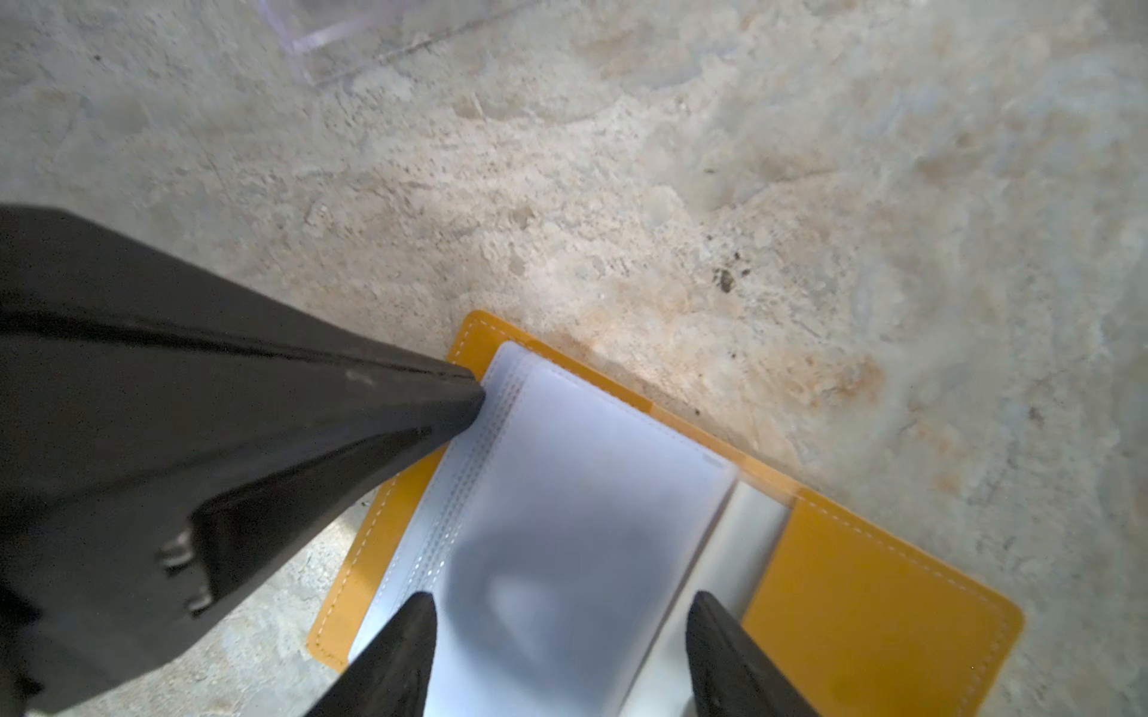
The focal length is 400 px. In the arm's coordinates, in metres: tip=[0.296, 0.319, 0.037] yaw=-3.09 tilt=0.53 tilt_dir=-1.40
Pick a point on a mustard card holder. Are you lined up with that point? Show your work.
Mustard card holder: at (870, 608)
Where the gripper would land: (553, 591)
Gap right in the image ≈ 0.084 m
Gap up in the image ≈ -0.003 m
Image right, in the arm's axes = (cos(yaw), sin(yaw)) = (cos(-3.09), sin(-3.09)) = (-0.999, -0.052)
Image up, in the arm's axes = (-sin(yaw), cos(yaw)) = (0.052, -0.999)
Move = gap right × image right + gap up × image up = 0.084 × (-0.999, -0.052) + (-0.003) × (0.052, -0.999) = (-0.084, -0.001) m
New position = tip + move = (0.296, 0.319) + (-0.084, -0.001) = (0.212, 0.318) m
Length of the move = √((-0.084)² + (-0.001)²) = 0.084 m
Lined up (within 0.02 m)? 0.084 ≥ 0.02, so no
